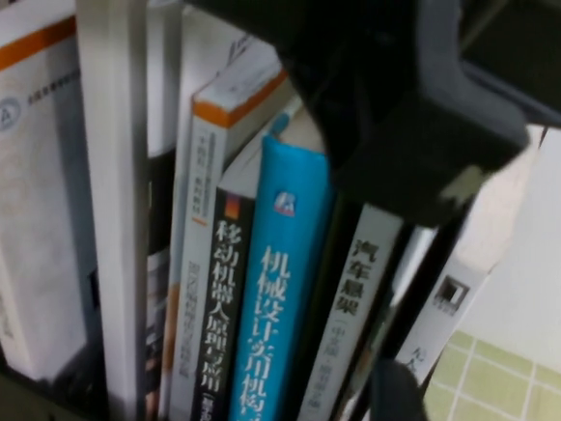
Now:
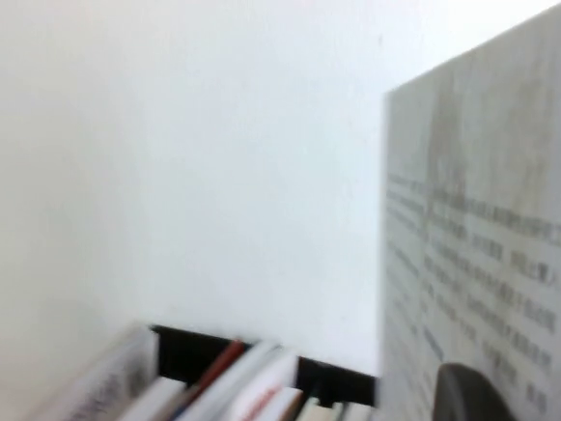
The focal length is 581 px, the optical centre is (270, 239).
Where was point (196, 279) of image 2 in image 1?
out of view
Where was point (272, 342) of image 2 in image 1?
out of view
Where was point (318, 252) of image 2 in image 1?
out of view
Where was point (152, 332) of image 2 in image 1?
out of view
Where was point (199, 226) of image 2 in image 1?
out of view
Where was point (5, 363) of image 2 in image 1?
out of view
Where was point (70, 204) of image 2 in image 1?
out of view
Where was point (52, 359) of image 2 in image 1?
out of view
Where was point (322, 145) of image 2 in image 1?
out of view
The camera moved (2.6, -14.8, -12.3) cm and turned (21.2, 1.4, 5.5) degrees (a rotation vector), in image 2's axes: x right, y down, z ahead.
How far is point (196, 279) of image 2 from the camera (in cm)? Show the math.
Match in image 1: out of view, so can't triangulate
Depth ≈ 50.9 cm
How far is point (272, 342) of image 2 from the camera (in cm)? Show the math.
Match in image 1: out of view, so can't triangulate
Depth ≈ 50.1 cm
